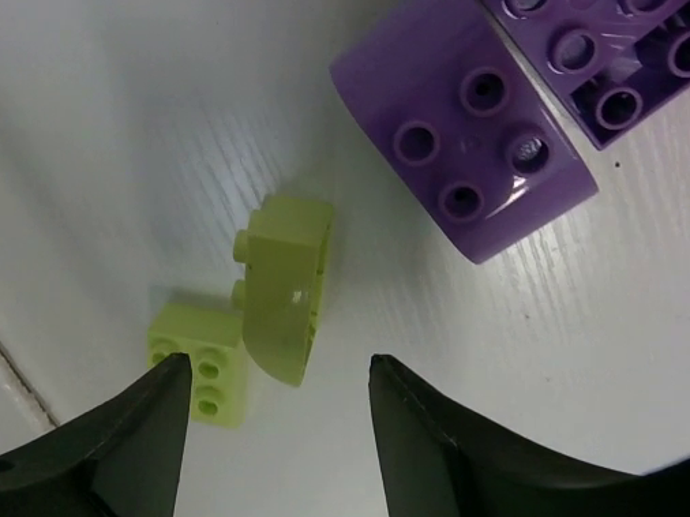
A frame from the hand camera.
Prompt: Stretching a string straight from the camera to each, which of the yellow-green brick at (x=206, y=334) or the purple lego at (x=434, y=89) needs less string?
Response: the purple lego

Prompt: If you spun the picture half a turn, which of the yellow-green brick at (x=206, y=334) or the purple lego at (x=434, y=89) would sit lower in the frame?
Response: the purple lego

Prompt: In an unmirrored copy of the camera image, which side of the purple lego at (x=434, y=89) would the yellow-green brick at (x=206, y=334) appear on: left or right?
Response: left

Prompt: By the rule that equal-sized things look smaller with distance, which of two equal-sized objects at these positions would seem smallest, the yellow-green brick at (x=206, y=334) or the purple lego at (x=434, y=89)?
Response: the yellow-green brick

